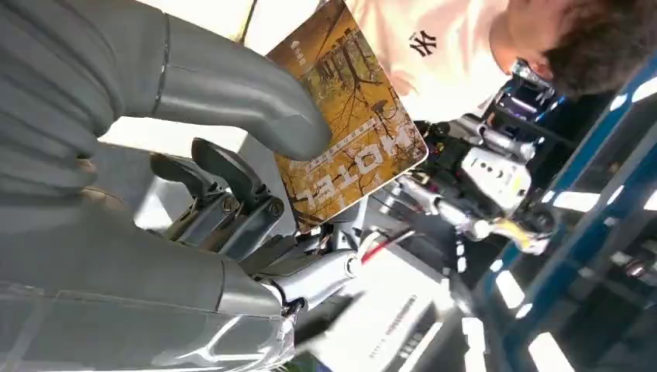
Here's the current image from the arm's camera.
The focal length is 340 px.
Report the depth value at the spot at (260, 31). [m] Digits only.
0.524
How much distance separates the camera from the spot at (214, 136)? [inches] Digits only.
21.4
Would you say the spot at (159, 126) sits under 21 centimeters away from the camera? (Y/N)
N
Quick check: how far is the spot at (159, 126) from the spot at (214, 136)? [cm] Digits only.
10.5
